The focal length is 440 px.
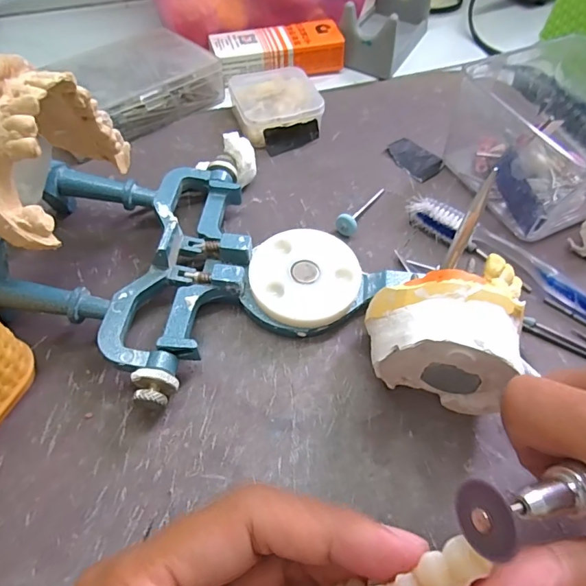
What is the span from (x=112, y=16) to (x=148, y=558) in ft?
1.465

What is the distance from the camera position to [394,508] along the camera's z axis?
0.175 m

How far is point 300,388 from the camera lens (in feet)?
0.660

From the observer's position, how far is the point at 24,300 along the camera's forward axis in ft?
0.641

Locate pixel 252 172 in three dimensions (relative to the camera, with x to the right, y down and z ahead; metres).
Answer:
(-0.024, -0.072, 0.264)

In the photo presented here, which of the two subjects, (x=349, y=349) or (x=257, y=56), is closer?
(x=349, y=349)

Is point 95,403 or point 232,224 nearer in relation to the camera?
point 95,403

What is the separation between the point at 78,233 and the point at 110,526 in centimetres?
15.3

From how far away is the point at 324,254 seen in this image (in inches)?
8.84

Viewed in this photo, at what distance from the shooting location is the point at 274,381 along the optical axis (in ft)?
0.662

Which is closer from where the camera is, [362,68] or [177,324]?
[177,324]

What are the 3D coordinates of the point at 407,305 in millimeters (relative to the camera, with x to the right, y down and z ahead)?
(45, 5, 175)

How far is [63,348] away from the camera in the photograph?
207 mm

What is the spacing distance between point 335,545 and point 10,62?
18.2cm

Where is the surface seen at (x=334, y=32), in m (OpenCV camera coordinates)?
(0.032, -0.199, 0.336)

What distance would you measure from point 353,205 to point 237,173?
0.072 metres

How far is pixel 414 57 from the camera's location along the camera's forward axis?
1.366 ft

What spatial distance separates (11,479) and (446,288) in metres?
0.187

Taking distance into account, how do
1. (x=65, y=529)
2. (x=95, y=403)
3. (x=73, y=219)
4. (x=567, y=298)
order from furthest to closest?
(x=73, y=219)
(x=567, y=298)
(x=95, y=403)
(x=65, y=529)

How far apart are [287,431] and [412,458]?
54 mm

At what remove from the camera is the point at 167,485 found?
17.5 centimetres

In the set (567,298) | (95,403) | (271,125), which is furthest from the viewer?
(271,125)

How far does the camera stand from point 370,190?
0.899 ft
